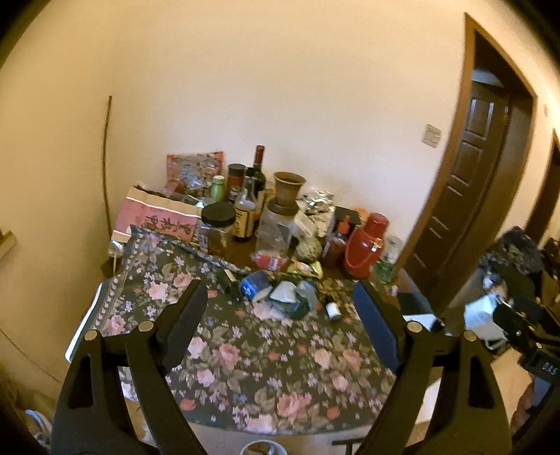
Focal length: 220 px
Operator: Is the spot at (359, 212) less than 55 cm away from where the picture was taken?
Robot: Nope
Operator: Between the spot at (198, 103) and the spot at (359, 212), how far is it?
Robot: About 76.7 cm
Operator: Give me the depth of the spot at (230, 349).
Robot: About 36.4 cm
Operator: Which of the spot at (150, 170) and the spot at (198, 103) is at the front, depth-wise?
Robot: The spot at (198, 103)
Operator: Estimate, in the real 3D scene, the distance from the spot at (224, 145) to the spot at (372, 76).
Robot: About 61.0 cm
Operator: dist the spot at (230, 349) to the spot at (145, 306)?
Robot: About 21.4 cm
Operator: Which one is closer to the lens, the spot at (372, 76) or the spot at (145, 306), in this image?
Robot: The spot at (145, 306)
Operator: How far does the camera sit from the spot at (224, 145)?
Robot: About 73.8 cm
